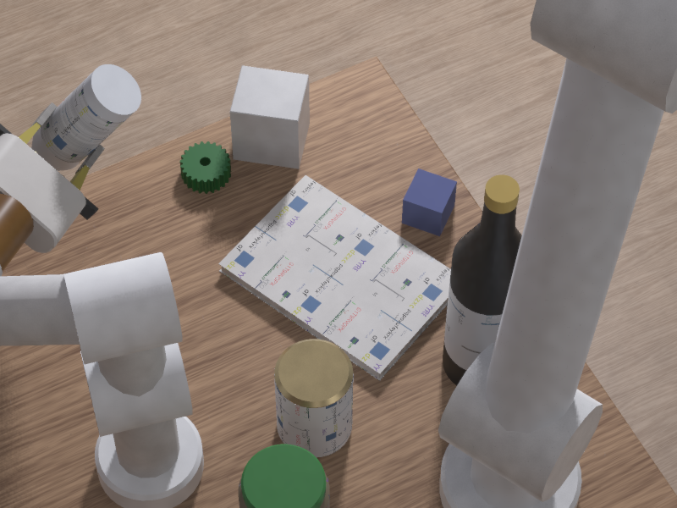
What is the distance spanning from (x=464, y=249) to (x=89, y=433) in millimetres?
423

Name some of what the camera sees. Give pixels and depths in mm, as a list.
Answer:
- can (314,396): 1783 mm
- box (270,117): 1992 mm

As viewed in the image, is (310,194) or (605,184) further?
(310,194)

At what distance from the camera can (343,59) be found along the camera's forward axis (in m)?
3.078

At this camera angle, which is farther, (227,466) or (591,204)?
(227,466)

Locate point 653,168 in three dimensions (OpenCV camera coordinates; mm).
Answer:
(486, -133, 2963)

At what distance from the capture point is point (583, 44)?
1331 mm

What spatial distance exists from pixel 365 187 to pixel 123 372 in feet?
1.564

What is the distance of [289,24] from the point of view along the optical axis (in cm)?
311.7

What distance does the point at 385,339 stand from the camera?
192.8cm

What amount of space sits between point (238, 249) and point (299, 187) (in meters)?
0.100

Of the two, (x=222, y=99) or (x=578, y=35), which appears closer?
(x=578, y=35)

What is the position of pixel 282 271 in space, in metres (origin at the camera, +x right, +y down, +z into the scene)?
(-0.058, 0.018, 1.972)

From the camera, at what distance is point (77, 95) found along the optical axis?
5.956ft

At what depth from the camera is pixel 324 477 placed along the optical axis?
5.606ft

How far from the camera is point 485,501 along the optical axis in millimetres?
1808

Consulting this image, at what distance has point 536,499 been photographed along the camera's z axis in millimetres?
1797

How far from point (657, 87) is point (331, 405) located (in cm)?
58.3
